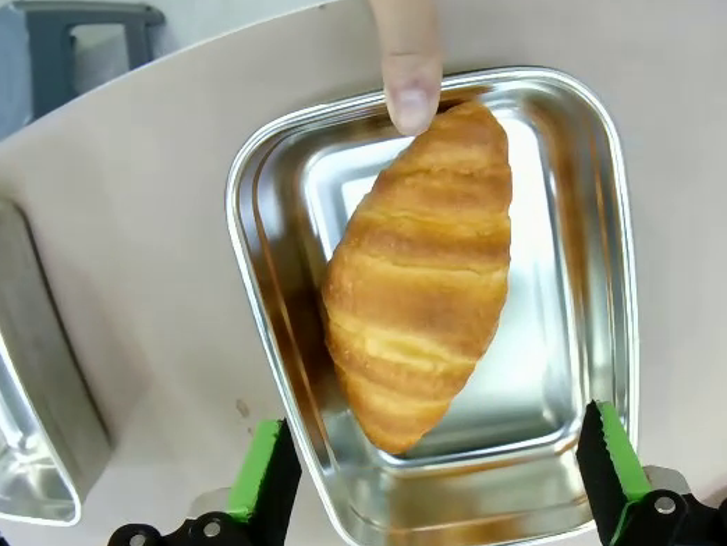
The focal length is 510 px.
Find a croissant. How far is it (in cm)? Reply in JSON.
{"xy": [421, 276], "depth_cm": 17.3}
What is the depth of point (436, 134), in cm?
16.8
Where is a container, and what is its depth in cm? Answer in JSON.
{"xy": [610, 227], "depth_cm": 16.2}
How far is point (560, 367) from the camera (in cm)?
22.6
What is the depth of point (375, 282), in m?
0.176
